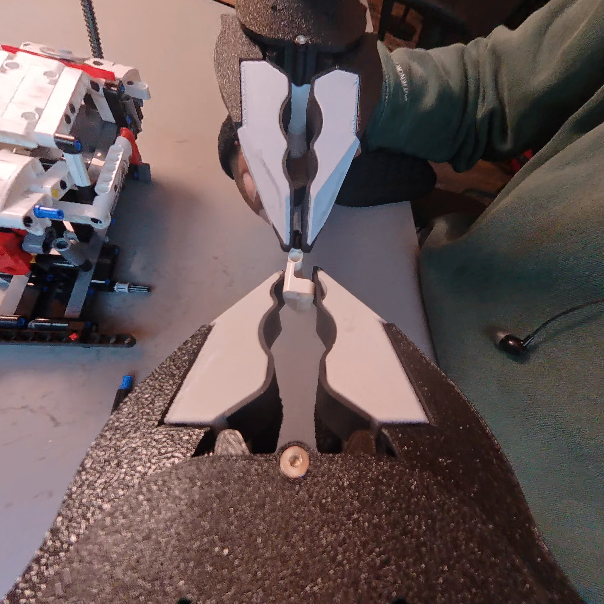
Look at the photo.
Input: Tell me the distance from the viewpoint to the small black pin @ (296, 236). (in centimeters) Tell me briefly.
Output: The small black pin @ (296, 236) sits 12.9 centimeters from the camera.
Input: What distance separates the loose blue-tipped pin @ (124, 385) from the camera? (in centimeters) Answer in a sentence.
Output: The z-distance from the camera to the loose blue-tipped pin @ (124, 385) is 15.1 centimeters.
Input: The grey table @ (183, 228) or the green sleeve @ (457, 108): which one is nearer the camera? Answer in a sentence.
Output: Comparing how far the grey table @ (183, 228) and the green sleeve @ (457, 108) are from the camera, the nearer is the grey table.
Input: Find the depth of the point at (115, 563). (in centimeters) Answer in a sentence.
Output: The camera is separated from the point at (115, 563) by 4.0 centimeters.
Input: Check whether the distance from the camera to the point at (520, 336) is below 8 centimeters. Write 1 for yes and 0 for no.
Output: 0
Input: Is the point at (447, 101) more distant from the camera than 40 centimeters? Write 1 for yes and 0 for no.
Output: 0
